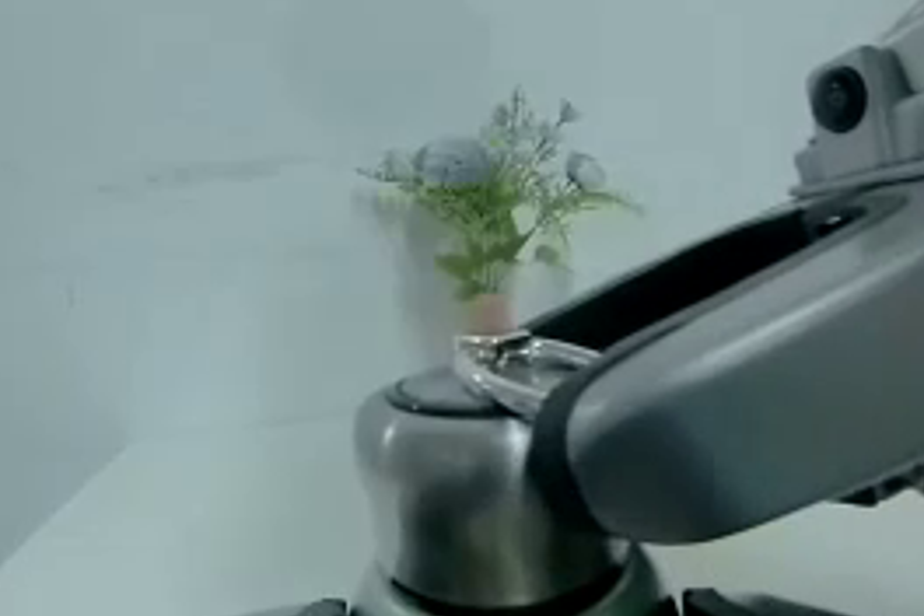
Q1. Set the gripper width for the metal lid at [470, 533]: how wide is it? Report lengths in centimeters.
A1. 5.1 centimeters

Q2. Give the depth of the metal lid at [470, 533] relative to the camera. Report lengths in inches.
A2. 3.6 inches

